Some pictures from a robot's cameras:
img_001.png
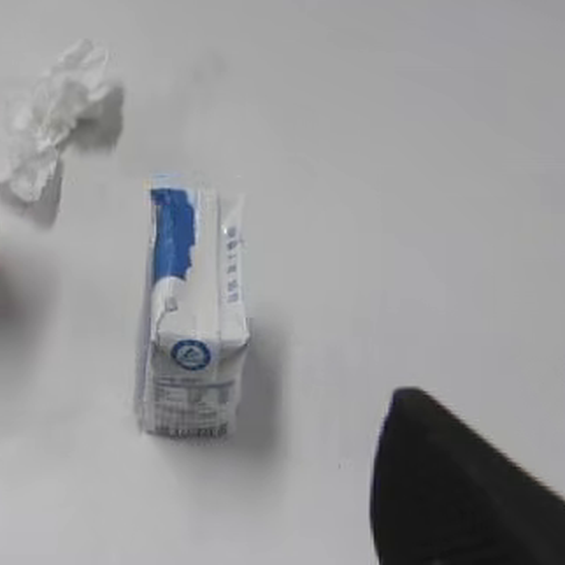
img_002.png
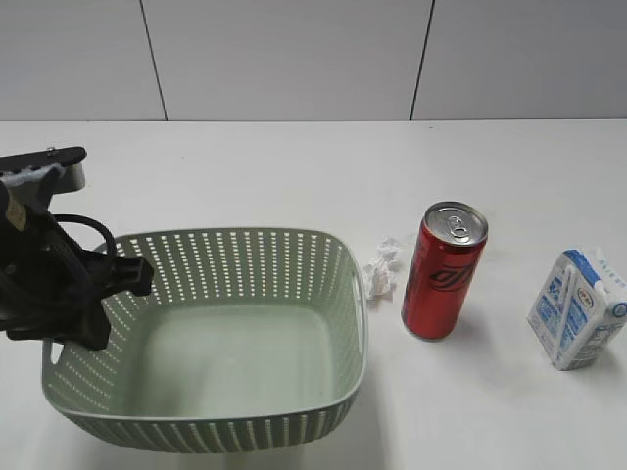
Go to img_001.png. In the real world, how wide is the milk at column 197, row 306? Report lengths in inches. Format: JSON {"estimate_in": 1.3}
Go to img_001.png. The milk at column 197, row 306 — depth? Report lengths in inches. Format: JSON {"estimate_in": 11.3}
